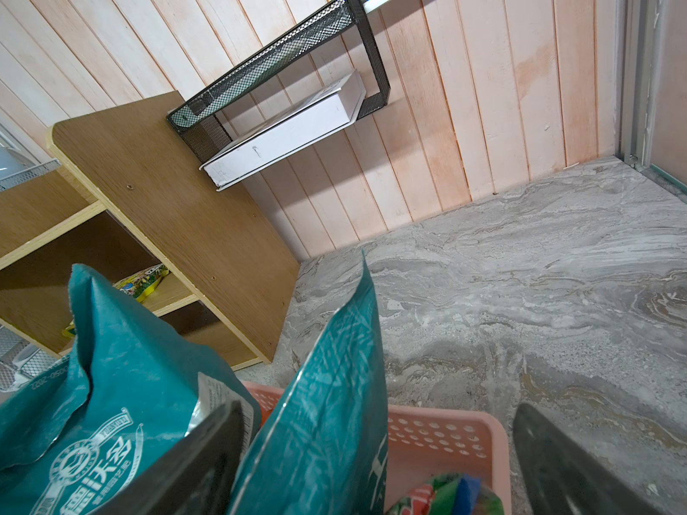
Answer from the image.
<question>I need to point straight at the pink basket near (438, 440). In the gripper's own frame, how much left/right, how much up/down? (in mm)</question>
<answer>right: 55 millimetres, then down: 177 millimetres</answer>
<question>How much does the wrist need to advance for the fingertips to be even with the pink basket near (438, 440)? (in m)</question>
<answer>about 0.105 metres</answer>
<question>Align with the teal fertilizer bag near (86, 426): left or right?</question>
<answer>left</answer>
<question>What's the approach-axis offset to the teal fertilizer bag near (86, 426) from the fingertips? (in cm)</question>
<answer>about 6.0 centimetres</answer>
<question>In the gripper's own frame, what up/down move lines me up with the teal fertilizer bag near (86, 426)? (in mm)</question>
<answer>down: 94 millimetres</answer>
